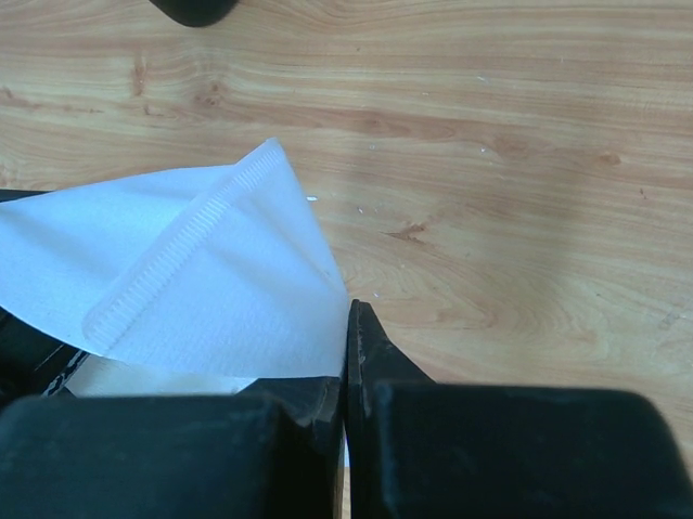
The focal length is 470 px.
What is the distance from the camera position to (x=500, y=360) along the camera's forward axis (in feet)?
0.842

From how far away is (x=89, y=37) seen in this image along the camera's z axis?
42.8 centimetres

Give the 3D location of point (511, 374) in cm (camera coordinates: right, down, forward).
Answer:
(9.0, 6.3, 25.4)

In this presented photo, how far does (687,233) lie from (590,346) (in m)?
0.070

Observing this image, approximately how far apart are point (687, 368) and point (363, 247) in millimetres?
179

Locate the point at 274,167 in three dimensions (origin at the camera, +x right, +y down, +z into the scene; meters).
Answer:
(-0.022, -0.029, 0.144)

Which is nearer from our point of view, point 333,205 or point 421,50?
point 421,50

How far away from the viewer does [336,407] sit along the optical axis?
0.073m

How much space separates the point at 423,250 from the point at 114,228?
0.189 metres

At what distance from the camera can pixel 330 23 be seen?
30.6 centimetres

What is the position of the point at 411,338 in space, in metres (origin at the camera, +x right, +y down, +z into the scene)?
(0.039, 0.048, 0.281)

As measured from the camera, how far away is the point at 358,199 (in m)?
0.298

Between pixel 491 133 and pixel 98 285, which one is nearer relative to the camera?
pixel 98 285

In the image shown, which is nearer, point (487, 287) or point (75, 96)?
point (487, 287)

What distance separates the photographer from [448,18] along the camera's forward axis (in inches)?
10.58

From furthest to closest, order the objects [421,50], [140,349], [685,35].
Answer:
[421,50], [685,35], [140,349]

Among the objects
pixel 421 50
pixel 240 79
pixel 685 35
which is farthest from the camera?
pixel 240 79

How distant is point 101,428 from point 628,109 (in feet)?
0.864

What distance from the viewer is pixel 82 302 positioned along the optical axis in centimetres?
11.1

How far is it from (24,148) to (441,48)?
445 millimetres

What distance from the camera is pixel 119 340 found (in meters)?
0.099

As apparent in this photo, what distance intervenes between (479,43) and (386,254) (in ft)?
0.433

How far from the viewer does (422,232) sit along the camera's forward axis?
278 millimetres
